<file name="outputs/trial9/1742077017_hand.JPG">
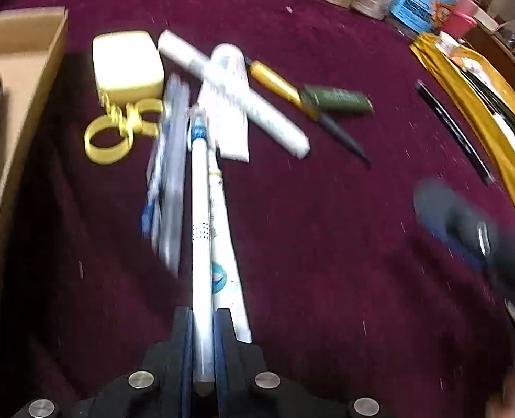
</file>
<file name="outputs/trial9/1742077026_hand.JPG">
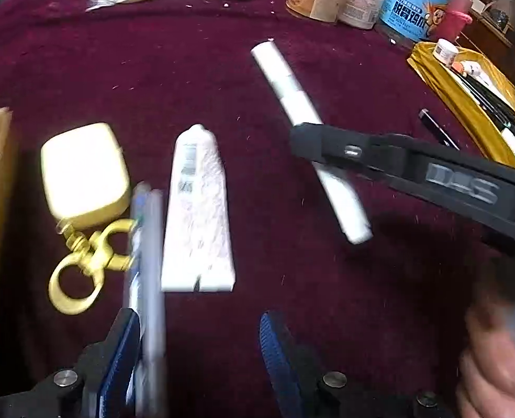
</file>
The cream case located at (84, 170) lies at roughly 17cm from the camera.
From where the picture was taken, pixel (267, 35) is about 35cm away.
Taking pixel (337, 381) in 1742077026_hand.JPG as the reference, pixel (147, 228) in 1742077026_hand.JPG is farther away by 9cm.
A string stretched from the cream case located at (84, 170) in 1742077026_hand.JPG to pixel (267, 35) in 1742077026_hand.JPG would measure 28cm.
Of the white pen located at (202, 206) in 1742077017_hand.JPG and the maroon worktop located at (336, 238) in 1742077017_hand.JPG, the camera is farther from the maroon worktop.
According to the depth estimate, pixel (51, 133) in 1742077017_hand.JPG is 16cm from the camera.
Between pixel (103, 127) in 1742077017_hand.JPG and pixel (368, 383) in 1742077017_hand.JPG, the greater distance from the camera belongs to pixel (103, 127) in 1742077017_hand.JPG.
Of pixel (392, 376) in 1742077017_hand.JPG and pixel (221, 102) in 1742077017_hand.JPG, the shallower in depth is pixel (392, 376) in 1742077017_hand.JPG.
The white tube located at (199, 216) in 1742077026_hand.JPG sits 18cm from the camera.
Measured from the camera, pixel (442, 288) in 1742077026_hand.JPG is 21cm away.
